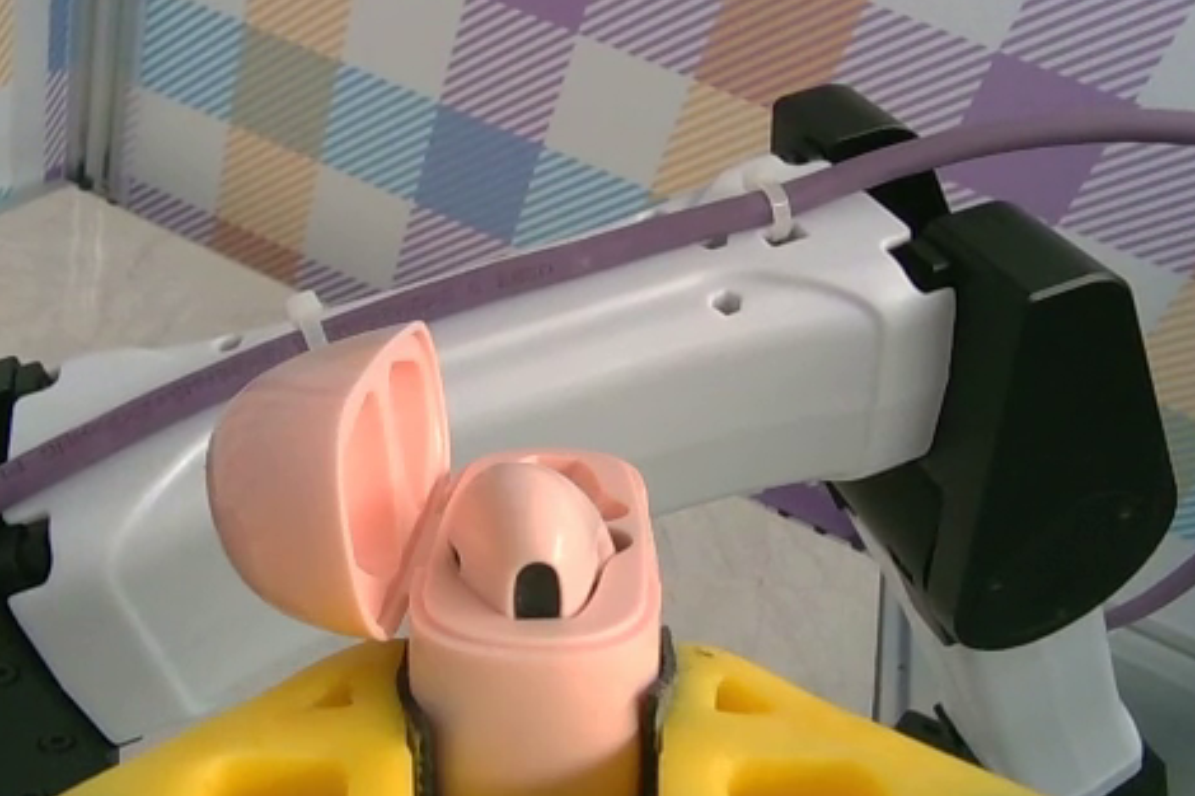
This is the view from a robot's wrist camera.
In the camera image, which way should you not move to go from the earbud located at (x=532, y=545) toward the lid located at (x=329, y=456), right or left? Return JSON. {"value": "right"}
If the lid located at (x=329, y=456) is going to bump into the earbud located at (x=532, y=545) by moving sideways, it has to move which way in the picture, left or right? Return JSON. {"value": "right"}
